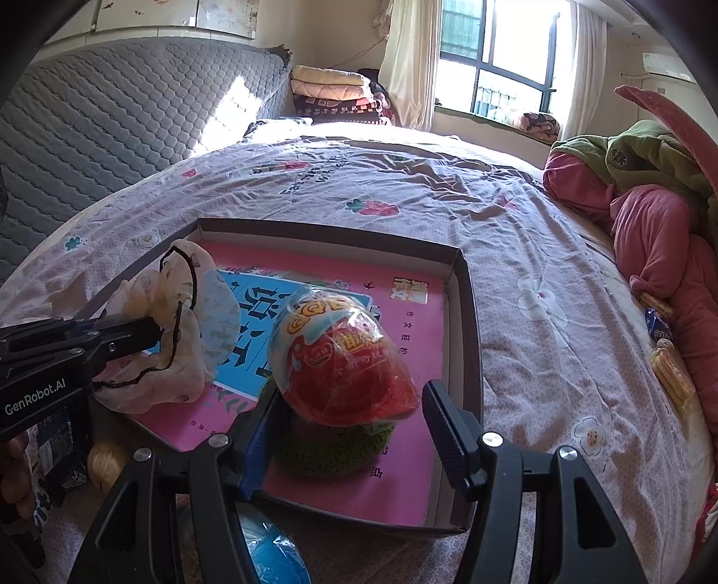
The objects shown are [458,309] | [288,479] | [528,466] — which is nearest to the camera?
[528,466]

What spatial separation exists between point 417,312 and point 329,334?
12.4 cm

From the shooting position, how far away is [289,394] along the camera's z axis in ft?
0.304

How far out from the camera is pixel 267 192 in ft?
1.320

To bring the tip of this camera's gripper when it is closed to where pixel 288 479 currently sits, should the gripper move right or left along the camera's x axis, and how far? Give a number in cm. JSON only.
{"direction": "left", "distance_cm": 3.3}

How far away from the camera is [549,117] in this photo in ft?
5.407

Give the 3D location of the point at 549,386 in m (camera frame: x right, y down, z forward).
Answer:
(0.140, 0.052, 0.159)

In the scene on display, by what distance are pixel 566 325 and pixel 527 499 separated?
18.1 cm

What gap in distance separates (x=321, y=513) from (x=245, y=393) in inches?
3.56

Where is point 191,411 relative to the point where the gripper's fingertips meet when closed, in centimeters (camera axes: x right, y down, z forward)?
(-9.7, 2.0, 0.4)

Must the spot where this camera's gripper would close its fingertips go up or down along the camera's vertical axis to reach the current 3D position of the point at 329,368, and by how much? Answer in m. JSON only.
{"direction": "up", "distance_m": 0.018}

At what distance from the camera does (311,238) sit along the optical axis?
0.264 m

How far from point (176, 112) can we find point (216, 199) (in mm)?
713

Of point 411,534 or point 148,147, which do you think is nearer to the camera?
point 411,534

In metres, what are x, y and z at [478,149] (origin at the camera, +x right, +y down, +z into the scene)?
(0.558, -0.754, 1.010)

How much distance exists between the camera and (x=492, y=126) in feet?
6.334

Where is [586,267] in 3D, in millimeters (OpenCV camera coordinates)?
(314, -64, 275)

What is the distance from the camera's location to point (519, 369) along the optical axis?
0.564 ft

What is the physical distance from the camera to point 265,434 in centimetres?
8.2

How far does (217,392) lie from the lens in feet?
0.476

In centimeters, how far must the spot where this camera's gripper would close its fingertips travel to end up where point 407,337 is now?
7.1

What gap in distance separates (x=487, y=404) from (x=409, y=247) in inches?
6.10

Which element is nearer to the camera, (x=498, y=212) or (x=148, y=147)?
(x=498, y=212)

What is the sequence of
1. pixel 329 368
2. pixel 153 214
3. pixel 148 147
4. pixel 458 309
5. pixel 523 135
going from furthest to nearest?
pixel 523 135
pixel 148 147
pixel 153 214
pixel 458 309
pixel 329 368

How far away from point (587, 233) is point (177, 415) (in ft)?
2.445

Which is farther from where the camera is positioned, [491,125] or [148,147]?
[491,125]

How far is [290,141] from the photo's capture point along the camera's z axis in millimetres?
722
